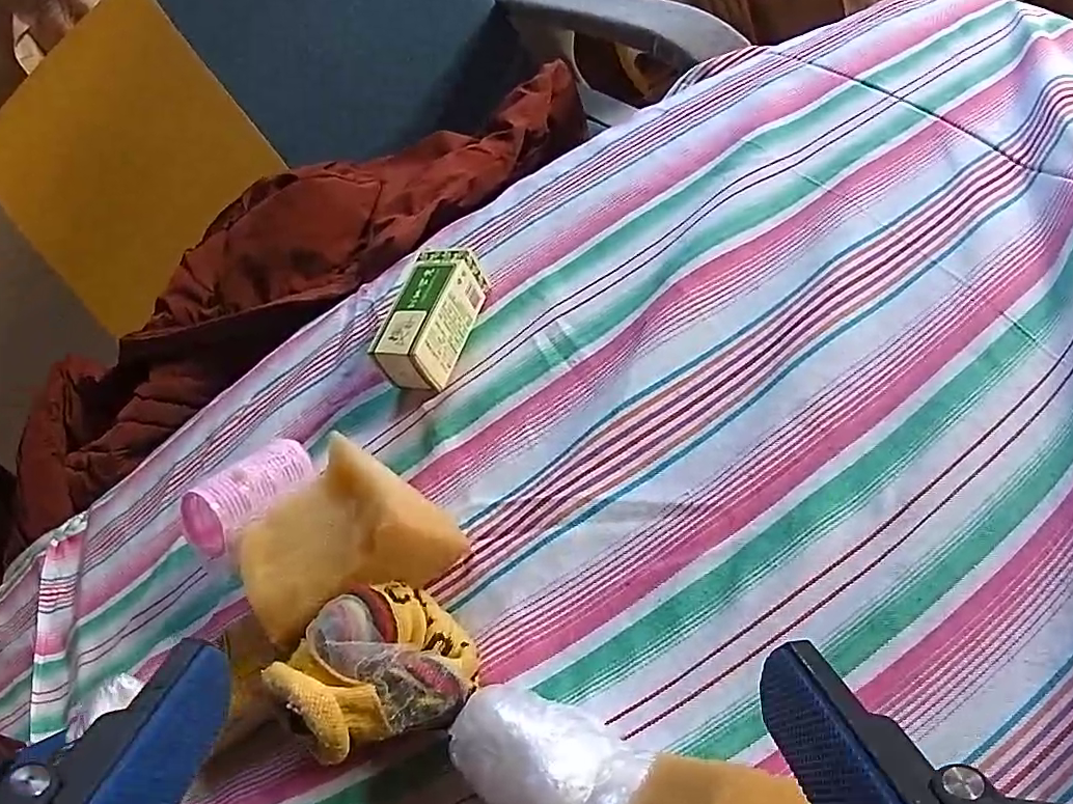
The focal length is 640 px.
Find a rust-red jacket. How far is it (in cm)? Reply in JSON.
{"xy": [249, 290], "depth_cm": 49.2}
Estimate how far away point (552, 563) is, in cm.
23.4
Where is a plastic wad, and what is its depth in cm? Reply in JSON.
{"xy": [550, 768], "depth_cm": 15.8}
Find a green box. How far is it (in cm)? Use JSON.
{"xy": [430, 322], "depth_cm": 29.9}
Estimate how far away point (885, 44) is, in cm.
30.7
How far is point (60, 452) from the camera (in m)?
0.55
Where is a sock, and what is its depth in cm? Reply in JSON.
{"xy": [373, 653], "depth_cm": 19.1}
